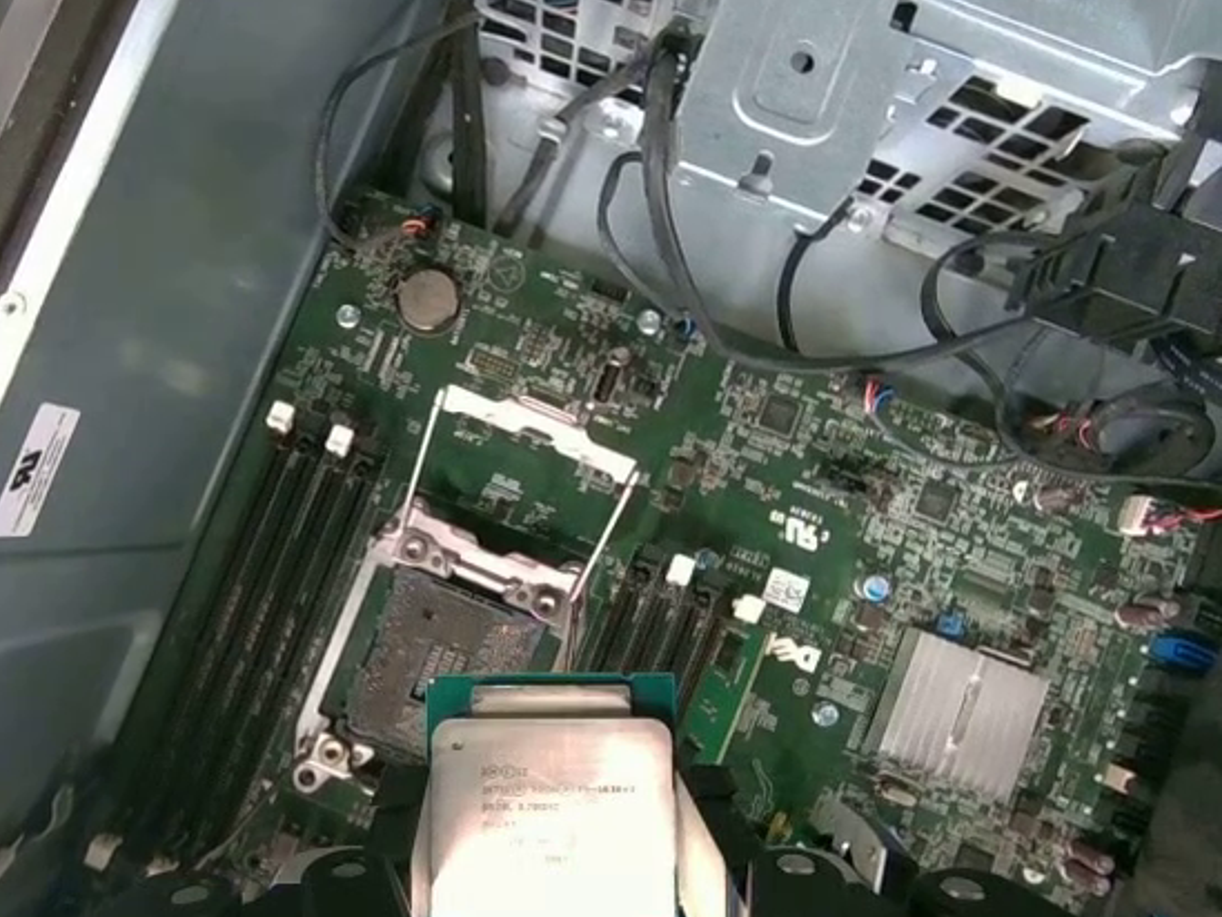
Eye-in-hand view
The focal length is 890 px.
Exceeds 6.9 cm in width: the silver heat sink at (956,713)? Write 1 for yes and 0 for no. 0
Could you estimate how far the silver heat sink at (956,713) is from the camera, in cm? Looks like 27.7 cm.
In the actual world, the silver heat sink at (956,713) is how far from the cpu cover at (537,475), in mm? ~152 mm
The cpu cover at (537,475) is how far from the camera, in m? It's 0.294 m away.
